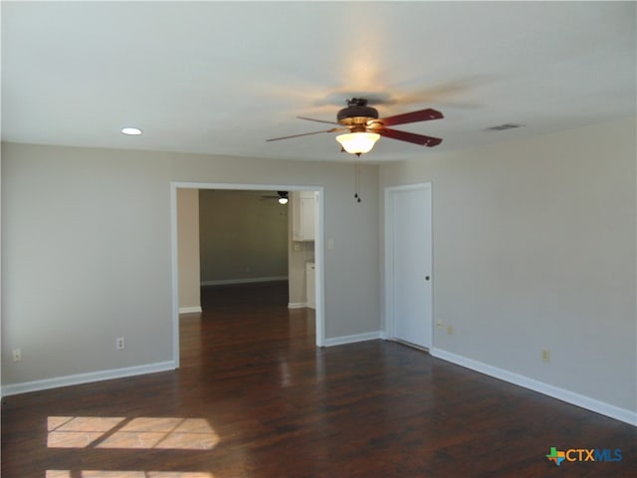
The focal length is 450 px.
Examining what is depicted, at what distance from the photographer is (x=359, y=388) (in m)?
4.29

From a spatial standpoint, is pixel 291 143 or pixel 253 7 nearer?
pixel 253 7

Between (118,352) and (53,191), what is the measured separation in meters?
1.75

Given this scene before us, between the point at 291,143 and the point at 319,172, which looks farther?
the point at 319,172

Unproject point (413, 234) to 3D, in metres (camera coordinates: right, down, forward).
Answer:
(1.22, -0.06, 5.75)

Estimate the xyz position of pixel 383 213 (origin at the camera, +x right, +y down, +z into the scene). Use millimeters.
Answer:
(890, -346, 6109)

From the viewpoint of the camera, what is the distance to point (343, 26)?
1.80 meters

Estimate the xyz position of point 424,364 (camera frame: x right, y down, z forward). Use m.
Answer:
(1.19, 1.41, 5.02)

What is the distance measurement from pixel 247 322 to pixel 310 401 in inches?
137

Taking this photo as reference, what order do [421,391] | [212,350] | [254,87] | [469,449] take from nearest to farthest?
1. [254,87]
2. [469,449]
3. [421,391]
4. [212,350]

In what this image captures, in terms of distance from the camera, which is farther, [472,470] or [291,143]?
[291,143]

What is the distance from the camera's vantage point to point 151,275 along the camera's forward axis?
15.9 feet

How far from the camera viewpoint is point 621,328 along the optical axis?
3531mm

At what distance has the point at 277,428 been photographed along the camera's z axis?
3465 mm

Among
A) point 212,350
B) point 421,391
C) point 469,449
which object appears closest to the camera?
point 469,449

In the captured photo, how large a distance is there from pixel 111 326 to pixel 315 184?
286cm

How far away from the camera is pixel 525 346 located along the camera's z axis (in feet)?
14.1

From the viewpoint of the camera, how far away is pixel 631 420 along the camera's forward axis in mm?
3459

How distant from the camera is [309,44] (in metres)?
1.97

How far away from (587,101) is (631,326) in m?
1.79

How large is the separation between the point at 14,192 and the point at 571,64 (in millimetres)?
4624

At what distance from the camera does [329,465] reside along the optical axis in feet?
9.57

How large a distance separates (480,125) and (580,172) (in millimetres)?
989
